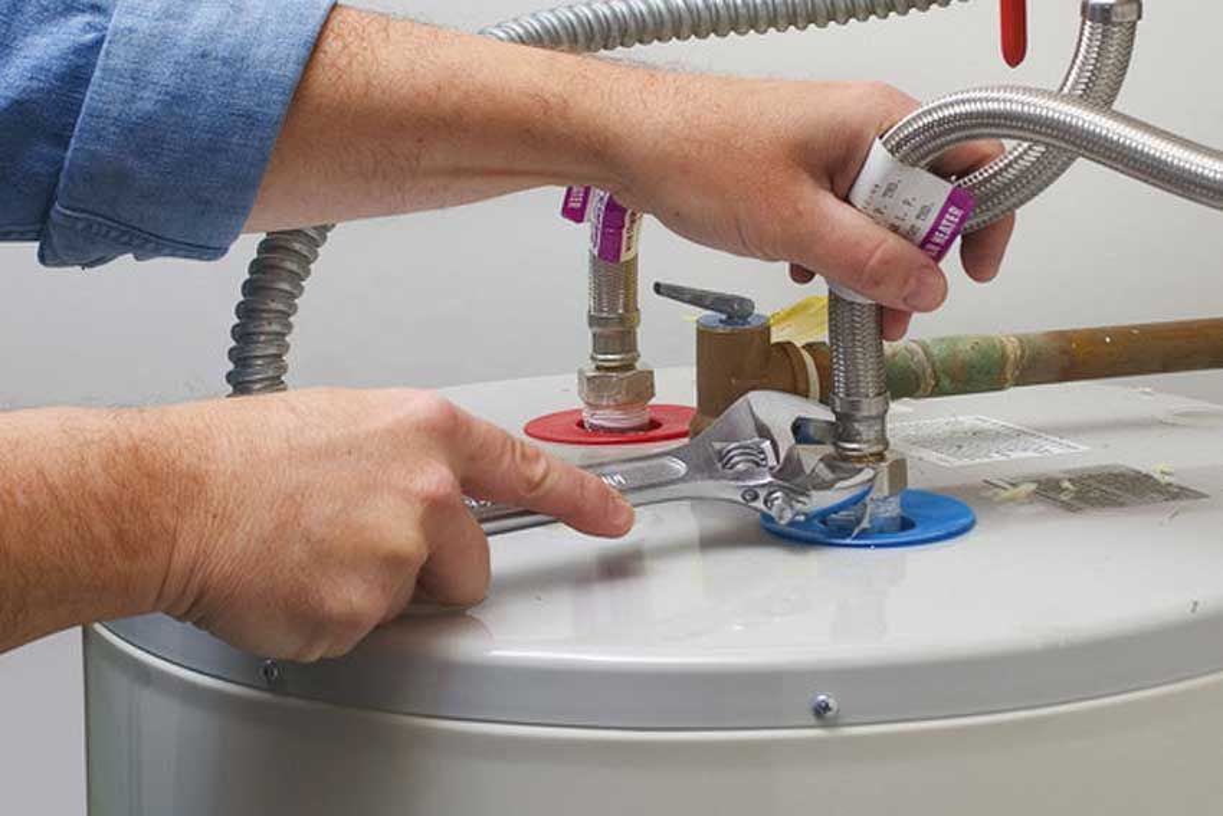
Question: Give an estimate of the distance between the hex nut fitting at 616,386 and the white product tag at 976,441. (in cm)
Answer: 15.3cm

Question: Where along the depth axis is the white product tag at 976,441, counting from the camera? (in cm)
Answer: 106.8cm

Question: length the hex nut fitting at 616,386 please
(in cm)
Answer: 3.2cm

